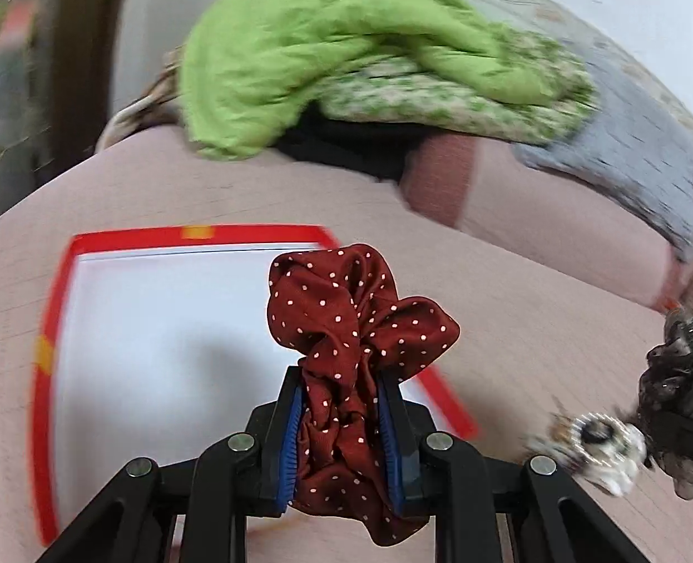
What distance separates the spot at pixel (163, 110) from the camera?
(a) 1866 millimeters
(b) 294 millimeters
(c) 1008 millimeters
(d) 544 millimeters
d

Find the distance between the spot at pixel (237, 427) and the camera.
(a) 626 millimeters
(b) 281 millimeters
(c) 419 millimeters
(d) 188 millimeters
d

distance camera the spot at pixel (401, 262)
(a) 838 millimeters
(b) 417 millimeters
b

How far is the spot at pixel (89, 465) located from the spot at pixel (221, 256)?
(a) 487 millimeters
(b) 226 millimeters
b

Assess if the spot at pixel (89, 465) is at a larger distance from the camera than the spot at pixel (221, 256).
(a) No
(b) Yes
a

